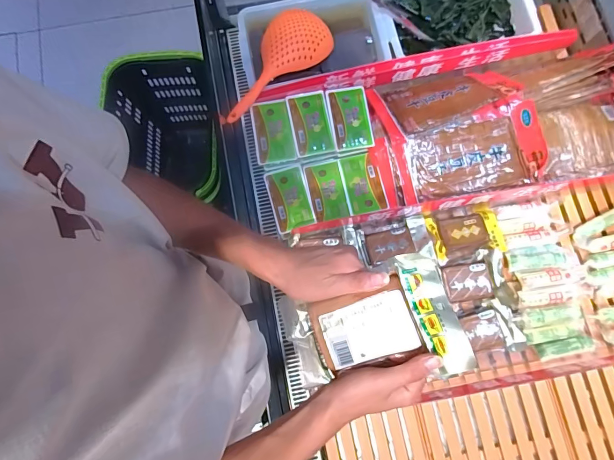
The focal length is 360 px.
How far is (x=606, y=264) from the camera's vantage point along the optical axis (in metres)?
0.817

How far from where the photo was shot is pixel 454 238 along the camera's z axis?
0.824 meters

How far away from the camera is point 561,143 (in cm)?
79.1

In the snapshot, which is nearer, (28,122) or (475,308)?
(28,122)

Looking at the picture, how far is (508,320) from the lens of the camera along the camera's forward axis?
78.3 centimetres

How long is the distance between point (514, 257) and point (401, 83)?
0.478 m

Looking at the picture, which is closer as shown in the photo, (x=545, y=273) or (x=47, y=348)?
(x=47, y=348)

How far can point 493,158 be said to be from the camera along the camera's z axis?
77.8 cm

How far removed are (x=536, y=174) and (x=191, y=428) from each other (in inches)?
30.40

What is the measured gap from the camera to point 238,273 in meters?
0.521

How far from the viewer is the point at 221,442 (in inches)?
13.98

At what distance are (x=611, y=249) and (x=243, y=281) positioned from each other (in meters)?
0.837

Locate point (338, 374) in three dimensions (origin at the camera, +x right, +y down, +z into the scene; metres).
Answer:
(0.033, 0.156, 0.392)

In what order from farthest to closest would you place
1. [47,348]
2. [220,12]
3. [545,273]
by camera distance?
1. [220,12]
2. [545,273]
3. [47,348]

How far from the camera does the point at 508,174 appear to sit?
2.538 feet

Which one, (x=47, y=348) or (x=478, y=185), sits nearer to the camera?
(x=47, y=348)

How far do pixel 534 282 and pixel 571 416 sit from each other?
12.30 inches

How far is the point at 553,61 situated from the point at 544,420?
0.838 metres

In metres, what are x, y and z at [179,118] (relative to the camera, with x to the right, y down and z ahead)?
(-0.520, -0.453, 1.486)

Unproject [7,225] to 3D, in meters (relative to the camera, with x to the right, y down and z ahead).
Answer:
(-0.159, -0.003, 0.193)

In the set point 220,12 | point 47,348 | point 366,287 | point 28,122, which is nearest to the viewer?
point 47,348

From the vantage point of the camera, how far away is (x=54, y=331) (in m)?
0.188

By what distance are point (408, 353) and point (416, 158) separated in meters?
0.533
